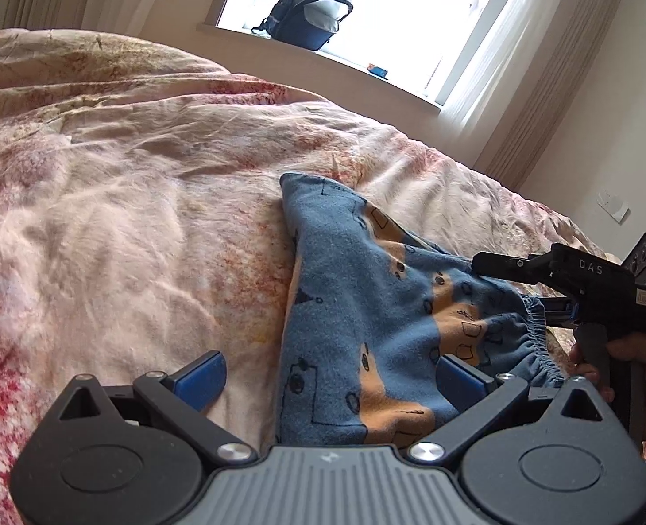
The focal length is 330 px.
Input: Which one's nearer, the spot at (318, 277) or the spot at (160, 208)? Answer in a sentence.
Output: Of the spot at (318, 277) and the spot at (160, 208), the camera is closer to the spot at (318, 277).
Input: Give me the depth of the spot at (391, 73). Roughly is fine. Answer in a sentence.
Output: By my estimate, the spot at (391, 73) is 194 centimetres from the camera.
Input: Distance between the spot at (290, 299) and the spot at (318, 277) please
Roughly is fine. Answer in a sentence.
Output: The spot at (318, 277) lies at a distance from the spot at (290, 299) of about 2 centimetres.
